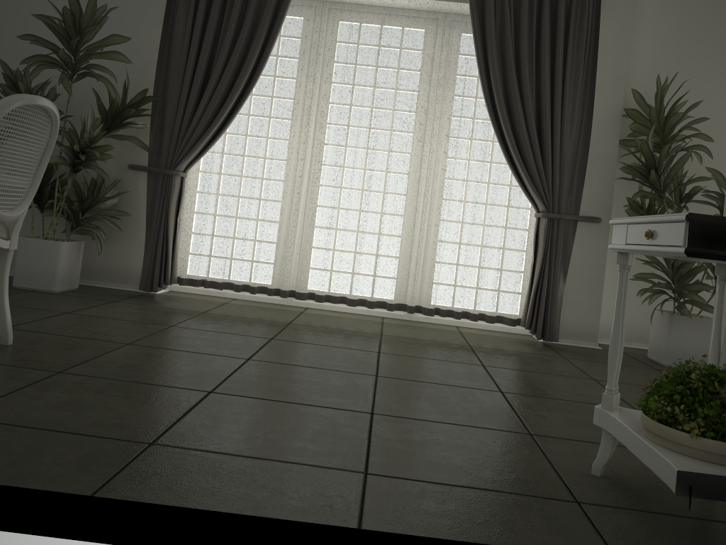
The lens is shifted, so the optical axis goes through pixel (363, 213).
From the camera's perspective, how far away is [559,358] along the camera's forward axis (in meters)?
4.02

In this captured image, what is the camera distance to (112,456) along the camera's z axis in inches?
65.3

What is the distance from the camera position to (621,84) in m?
4.75

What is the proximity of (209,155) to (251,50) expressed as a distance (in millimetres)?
858

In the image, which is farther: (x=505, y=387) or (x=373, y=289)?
(x=373, y=289)

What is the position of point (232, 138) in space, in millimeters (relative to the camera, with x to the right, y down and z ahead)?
(-1006, -582, 4842)

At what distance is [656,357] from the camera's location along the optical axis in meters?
4.35

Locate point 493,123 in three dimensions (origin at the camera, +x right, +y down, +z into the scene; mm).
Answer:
(949, -648, 4541)

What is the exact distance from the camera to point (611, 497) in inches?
70.2

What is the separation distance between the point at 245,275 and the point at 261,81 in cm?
149

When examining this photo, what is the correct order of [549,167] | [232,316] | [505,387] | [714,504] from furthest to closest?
[549,167], [232,316], [505,387], [714,504]

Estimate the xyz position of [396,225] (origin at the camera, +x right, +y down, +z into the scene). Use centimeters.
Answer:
(26, 9, 477)

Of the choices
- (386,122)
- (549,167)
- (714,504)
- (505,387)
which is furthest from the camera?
(386,122)

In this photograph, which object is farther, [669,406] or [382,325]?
[382,325]

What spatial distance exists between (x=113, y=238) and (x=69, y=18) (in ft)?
5.53

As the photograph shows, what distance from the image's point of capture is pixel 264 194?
15.6ft

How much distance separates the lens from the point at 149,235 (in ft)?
15.4

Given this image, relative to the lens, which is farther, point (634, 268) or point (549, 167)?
point (634, 268)

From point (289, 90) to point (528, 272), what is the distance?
7.51ft

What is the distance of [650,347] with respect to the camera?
14.6 feet

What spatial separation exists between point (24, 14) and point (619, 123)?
473 centimetres

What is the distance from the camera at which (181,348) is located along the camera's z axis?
10.0 feet

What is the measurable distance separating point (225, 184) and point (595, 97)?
2.91m
